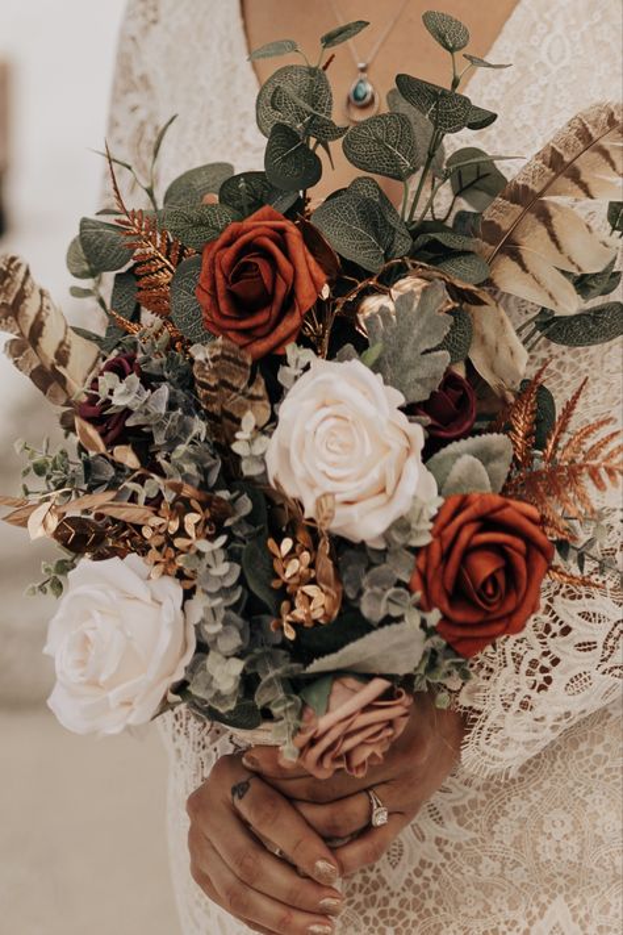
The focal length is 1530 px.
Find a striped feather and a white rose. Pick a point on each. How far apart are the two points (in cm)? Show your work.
Striped feather: pixel (229, 389), depth ≈ 73.1 cm
White rose: pixel (348, 450), depth ≈ 67.6 cm
Offset across the image ≈ 6.3 cm
Depth offset = 73.1 − 67.6 = 5.5 cm
Distance = √(offset across the image² + depth offset²) = √(6.3² + 5.5²) = 8.4 cm
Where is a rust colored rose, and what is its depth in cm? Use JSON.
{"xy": [483, 568], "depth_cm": 67.8}
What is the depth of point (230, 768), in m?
0.849
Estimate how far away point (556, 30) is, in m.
0.905
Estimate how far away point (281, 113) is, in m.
0.754
